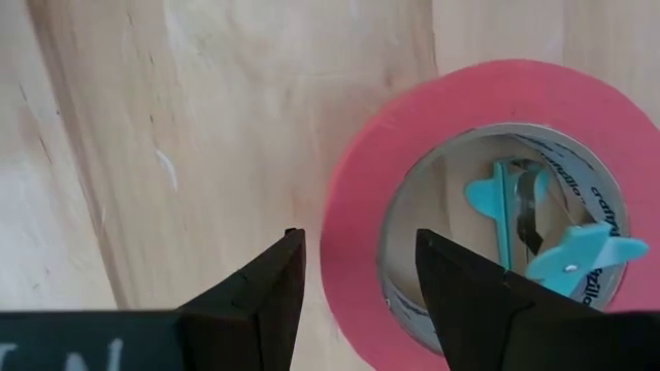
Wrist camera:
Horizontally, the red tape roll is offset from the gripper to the right.
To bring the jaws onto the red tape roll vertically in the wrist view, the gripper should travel 4.9 centimeters up.
